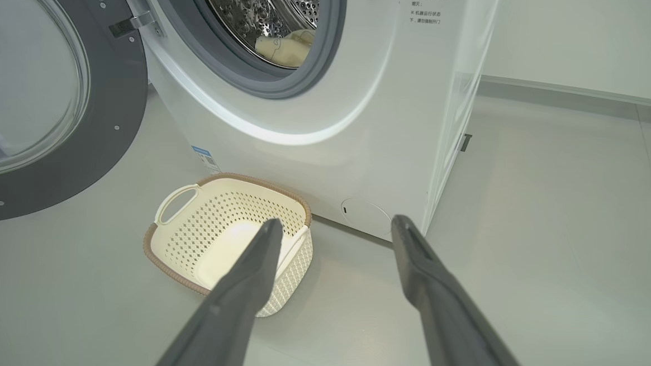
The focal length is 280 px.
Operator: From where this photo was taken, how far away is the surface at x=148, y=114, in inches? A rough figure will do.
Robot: 46 in
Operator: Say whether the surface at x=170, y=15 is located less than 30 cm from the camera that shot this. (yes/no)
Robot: no
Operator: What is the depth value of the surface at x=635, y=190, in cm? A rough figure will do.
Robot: 57 cm
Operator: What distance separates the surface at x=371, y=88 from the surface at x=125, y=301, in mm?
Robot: 653 mm
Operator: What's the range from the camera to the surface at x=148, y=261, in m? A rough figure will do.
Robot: 0.65 m
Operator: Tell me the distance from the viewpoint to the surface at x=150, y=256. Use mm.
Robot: 476 mm
